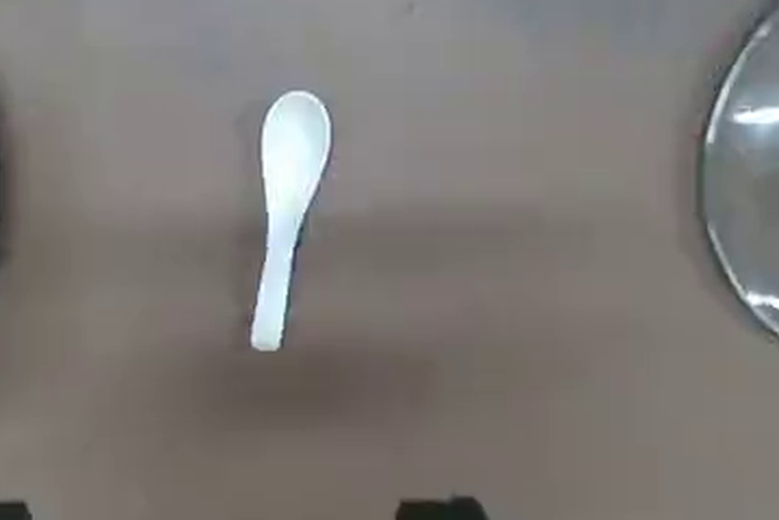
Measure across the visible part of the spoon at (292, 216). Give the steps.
Actual size ≈ 12.0 cm
Endpoints: (288, 305), (298, 91)
Apparent size = √((298 - 288)² + (305 - 91)²) = 214 px
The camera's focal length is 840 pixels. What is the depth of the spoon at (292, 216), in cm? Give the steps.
Depth = focal length × actual size / apparent size = 840 × 12.0 / 214 = 47.1 cm
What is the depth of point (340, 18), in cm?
44.6
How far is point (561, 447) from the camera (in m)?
0.490
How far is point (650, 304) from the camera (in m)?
0.471
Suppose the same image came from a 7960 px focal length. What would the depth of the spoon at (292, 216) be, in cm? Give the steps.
Depth = focal length × actual size / apparent size = 7960 × 12.0 / 214 = 446.4 cm
